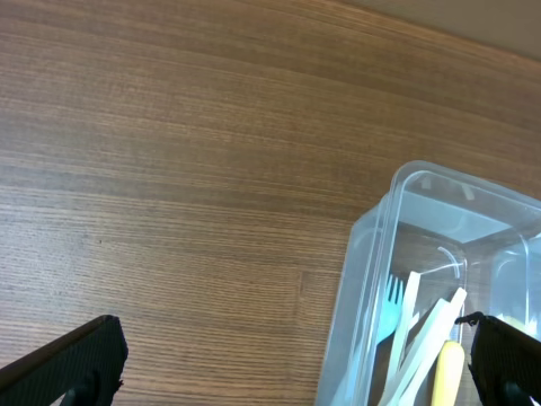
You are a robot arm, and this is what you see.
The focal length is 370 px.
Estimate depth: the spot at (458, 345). About 28.7 centimeters.
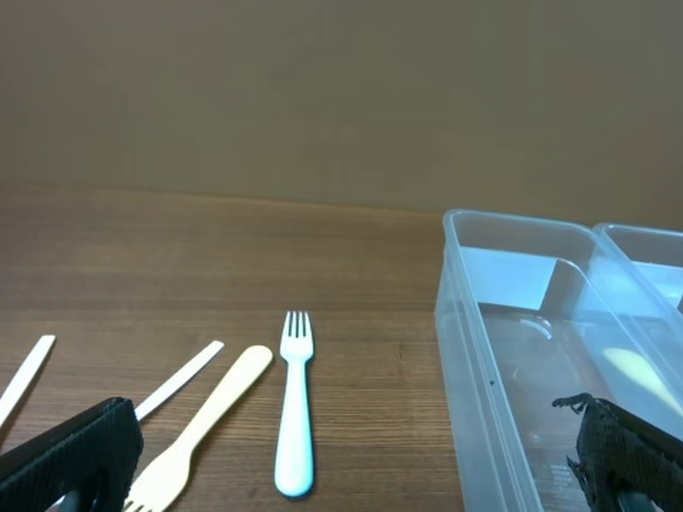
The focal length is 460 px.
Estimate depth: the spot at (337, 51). About 52.4 centimeters.
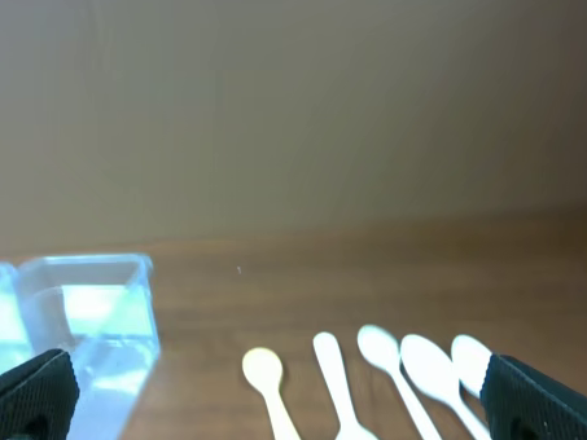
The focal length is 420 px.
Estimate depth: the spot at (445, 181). About 61.6 centimeters.
